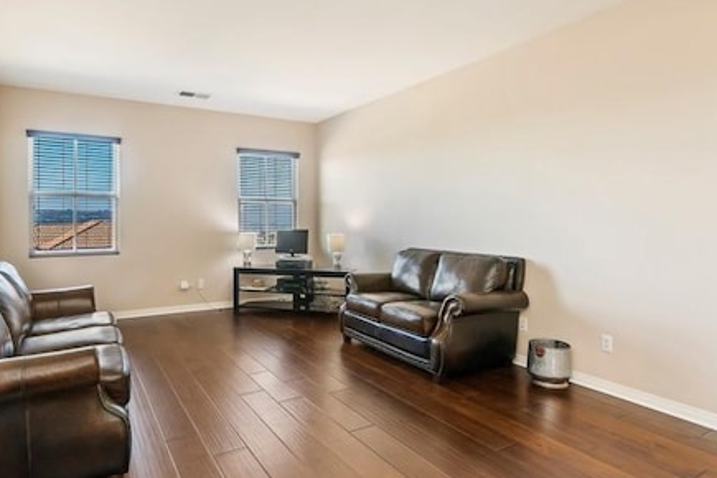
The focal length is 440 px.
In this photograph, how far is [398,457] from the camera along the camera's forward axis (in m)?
2.36

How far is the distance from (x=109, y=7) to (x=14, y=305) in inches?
83.5

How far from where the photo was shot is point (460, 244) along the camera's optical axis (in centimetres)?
444

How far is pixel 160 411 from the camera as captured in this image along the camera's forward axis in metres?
2.78

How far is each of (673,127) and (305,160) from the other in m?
4.62

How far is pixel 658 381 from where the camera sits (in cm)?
310

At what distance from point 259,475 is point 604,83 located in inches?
133

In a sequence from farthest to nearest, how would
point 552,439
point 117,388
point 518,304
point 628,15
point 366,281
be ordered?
point 366,281 → point 518,304 → point 628,15 → point 552,439 → point 117,388

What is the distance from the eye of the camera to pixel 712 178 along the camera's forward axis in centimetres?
284

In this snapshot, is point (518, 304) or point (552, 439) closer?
point (552, 439)

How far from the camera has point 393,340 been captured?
381 centimetres

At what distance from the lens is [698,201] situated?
2902 mm

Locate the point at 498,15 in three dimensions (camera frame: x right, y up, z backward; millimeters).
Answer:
(998, 1626, -3224)

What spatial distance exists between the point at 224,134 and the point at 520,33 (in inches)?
152

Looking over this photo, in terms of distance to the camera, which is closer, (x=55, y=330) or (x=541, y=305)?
(x=55, y=330)

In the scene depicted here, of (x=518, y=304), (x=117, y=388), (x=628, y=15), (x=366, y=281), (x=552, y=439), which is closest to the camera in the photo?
(x=117, y=388)

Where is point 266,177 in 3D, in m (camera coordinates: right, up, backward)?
(-1.38, 0.92, -6.30)

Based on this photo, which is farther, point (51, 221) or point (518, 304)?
point (51, 221)

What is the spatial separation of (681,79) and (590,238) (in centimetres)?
116

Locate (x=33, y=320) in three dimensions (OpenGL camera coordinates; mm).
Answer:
(-2577, -643, -3290)

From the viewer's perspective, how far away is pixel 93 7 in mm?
2787

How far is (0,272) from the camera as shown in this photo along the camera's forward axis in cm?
304

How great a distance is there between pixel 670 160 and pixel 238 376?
335cm
